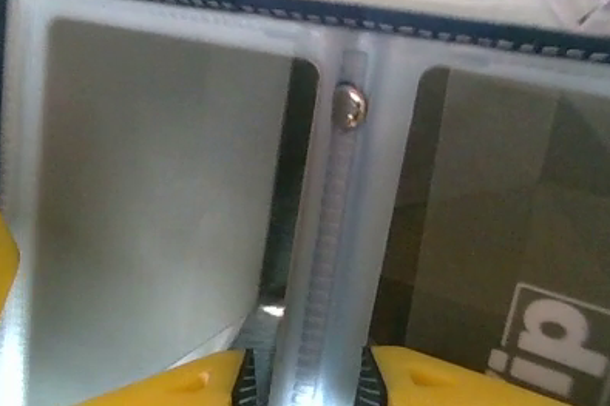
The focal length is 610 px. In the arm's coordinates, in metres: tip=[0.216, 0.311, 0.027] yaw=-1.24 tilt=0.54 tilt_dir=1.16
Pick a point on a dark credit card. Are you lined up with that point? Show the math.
Dark credit card: at (542, 244)
Spot straight below the gripper: (338, 348)
Error right in the image ≈ 0.032 m
Error up in the image ≈ 0.021 m
Image right, in the arm's axes = (cos(yaw), sin(yaw)) = (cos(-1.24), sin(-1.24)) = (0.325, -0.946)
Image up, in the arm's axes = (-sin(yaw), cos(yaw)) = (0.946, 0.325)
Move = error right · image right + error up · image up = 0.032 · (0.325, -0.946) + 0.021 · (0.946, 0.325) = (0.030, -0.023) m
Target = tip + move = (0.216, 0.311) + (0.030, -0.023) = (0.246, 0.288) m
Distance to move = √(0.030² + (-0.023)²) = 0.038 m
Lined up (within 0.02 m)? 0.038 ≥ 0.02, so no
